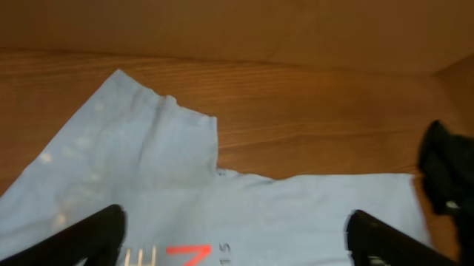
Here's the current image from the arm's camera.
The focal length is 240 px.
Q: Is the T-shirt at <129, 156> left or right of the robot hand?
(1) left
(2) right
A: 1
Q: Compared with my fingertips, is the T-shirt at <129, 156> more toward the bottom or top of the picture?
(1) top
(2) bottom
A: 1
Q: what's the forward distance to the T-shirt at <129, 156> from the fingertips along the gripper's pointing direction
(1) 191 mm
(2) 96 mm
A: 1
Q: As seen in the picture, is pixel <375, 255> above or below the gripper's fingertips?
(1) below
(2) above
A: 1
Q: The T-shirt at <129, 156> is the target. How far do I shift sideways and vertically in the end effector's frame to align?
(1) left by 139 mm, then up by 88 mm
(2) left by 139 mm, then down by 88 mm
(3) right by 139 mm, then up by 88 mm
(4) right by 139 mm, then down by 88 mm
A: 2
